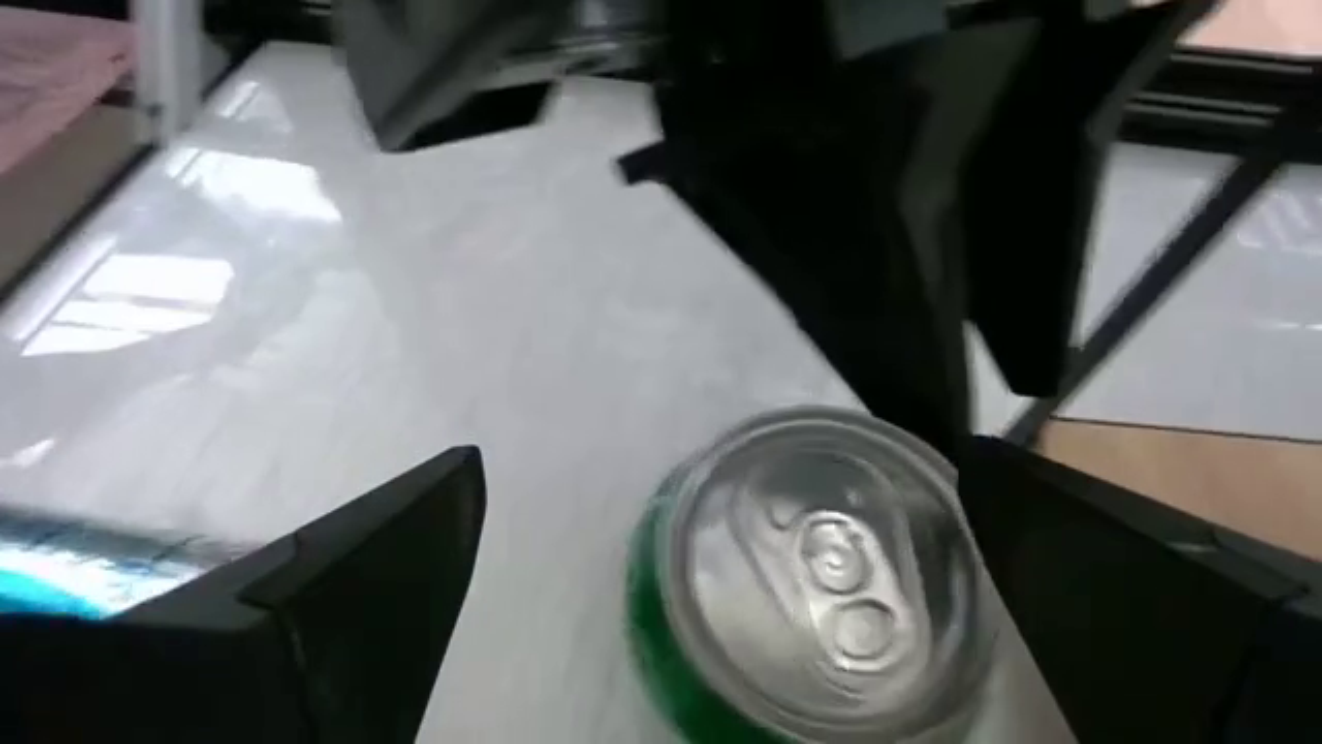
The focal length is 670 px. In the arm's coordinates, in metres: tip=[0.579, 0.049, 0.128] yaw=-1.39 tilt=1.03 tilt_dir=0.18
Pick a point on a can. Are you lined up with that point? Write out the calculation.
Can: pixel (85, 569)
Where the gripper would land if it went straight down: (691, 682)
Offset right in the image ≈ -0.159 m
Offset up in the image ≈ 0.012 m
Image right, in the arm's axes = (cos(yaw), sin(yaw)) = (cos(-1.39), sin(-1.39)) = (0.180, -0.984)
Image up, in the arm's axes = (-sin(yaw), cos(yaw)) = (0.984, 0.180)
Move = offset right * image right + offset up * image up = -0.159 * (0.180, -0.984) + 0.012 * (0.984, 0.180) = (-0.017, 0.159) m
Target = tip + move = (0.579, 0.049) + (-0.017, 0.159) = (0.562, 0.208) m
Distance to move = sqrt((-0.017)^2 + 0.159^2) = 0.160 m
Lined up (within 0.02 m)? 0.160 >= 0.02, so no
